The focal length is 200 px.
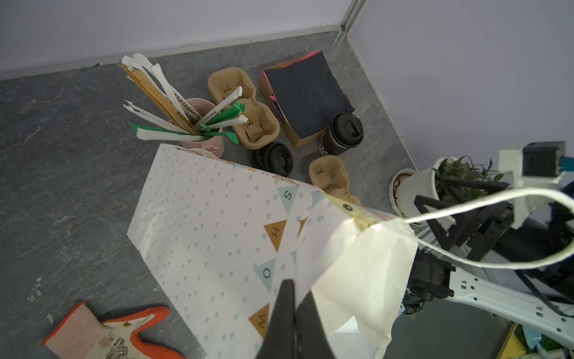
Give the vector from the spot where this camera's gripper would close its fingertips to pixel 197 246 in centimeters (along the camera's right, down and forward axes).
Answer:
(-7.6, 0.3, 7.0)

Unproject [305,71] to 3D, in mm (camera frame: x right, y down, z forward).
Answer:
(47, -282, 576)

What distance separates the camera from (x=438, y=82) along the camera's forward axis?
1.899 feet

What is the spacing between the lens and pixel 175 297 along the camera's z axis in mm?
159

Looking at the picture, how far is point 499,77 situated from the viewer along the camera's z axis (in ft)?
1.553

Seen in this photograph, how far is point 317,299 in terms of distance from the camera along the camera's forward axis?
0.268 ft

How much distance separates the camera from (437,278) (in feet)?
1.346

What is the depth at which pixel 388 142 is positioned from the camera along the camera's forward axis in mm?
667

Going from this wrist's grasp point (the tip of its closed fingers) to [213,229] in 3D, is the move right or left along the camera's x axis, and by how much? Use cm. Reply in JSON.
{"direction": "left", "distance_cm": 6.0}

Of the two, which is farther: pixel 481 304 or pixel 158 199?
pixel 481 304

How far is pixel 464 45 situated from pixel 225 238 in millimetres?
702

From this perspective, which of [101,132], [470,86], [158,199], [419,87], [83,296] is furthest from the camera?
[419,87]

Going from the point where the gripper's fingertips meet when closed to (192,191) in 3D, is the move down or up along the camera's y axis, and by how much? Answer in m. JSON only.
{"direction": "up", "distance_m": 0.037}

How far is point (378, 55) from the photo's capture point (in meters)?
0.701

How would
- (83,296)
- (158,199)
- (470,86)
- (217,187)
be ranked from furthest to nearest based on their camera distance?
(470,86), (83,296), (158,199), (217,187)

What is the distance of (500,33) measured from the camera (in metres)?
0.452

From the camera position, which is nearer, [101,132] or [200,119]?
[200,119]

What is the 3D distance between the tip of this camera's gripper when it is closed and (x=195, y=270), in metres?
0.095

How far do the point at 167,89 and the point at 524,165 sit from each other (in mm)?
494

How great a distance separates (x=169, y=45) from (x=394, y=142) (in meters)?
0.731

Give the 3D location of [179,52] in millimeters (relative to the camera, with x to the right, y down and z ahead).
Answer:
(-304, -322, 556)

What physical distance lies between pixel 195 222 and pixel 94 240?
1.259 ft

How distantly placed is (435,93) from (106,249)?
895 millimetres

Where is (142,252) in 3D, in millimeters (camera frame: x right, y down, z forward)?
(-159, 77, 217)

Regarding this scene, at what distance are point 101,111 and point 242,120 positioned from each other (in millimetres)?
389

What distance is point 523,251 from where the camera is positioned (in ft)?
0.737

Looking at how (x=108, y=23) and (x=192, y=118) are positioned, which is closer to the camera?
(x=192, y=118)
